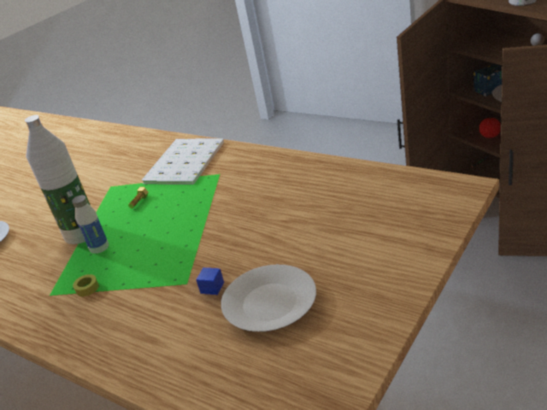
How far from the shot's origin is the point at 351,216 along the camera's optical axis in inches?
53.44

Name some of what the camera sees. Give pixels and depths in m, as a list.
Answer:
- bolt [138, 197]: 1.562 m

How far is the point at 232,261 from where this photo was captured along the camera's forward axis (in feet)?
4.27

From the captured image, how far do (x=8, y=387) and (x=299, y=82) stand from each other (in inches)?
78.11

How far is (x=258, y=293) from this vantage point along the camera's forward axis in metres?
1.20

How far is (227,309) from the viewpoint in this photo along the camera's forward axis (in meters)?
1.16

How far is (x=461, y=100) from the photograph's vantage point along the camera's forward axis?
2.42 metres

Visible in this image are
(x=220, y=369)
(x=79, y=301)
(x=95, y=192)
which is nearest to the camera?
(x=220, y=369)

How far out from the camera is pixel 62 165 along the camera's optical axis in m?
1.37

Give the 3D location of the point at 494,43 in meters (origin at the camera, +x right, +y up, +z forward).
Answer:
(0.794, 0.582, 2.219)

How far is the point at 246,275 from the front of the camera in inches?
48.31

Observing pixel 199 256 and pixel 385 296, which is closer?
pixel 385 296

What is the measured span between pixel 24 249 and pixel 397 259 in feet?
2.92

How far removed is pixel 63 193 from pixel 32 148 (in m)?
0.12

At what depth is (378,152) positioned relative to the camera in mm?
2832

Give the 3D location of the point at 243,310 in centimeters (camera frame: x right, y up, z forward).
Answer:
(-5.7, -19.9, 116.4)

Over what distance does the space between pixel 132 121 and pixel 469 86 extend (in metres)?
2.03
